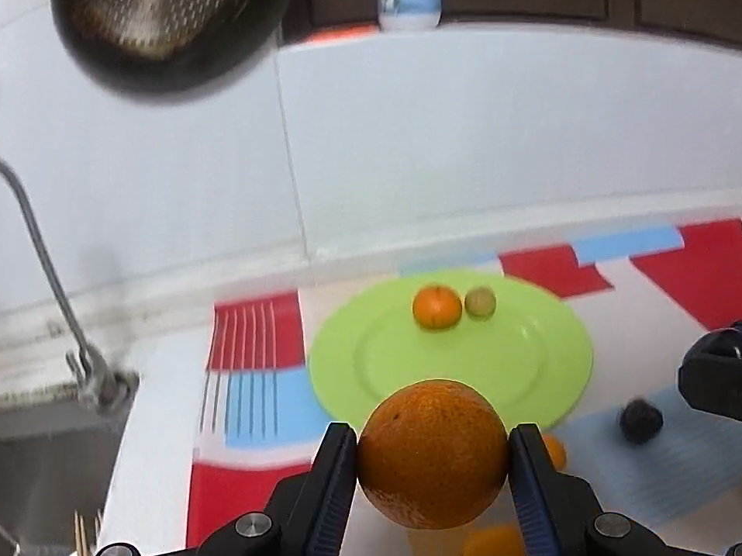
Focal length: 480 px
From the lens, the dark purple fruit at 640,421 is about 282 millimeters away.
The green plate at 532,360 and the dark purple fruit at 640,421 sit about 103 millimeters from each other.
